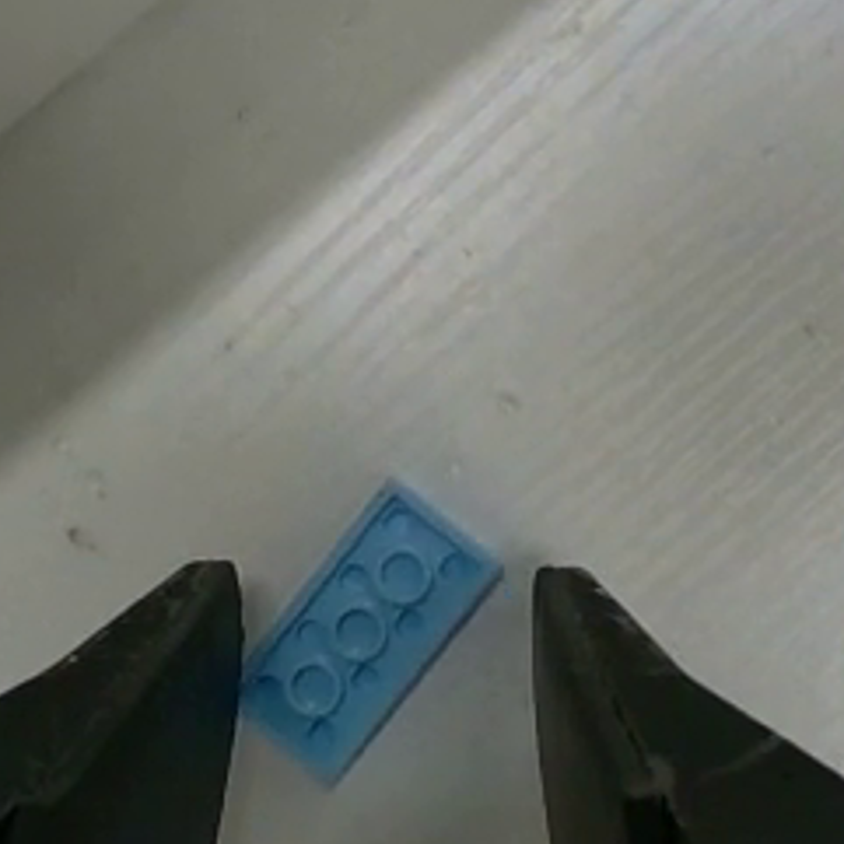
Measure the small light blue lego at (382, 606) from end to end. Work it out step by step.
Real size ≈ 3.1 cm
Edges: (277, 740), (449, 523)
Apparent size = √((449 − 277)² + (740 − 523)²) = 277 px
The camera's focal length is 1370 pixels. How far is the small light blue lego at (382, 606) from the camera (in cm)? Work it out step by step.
Distance = focal length × real size / apparent size = 1370 × 3.1 / 277 = 15.3 cm
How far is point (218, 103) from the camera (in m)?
0.16
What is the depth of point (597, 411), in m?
0.15
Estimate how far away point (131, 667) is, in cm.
11.0
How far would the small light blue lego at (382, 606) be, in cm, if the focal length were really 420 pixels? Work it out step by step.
Distance = focal length × real size / apparent size = 420 × 3.1 / 277 = 4.7 cm
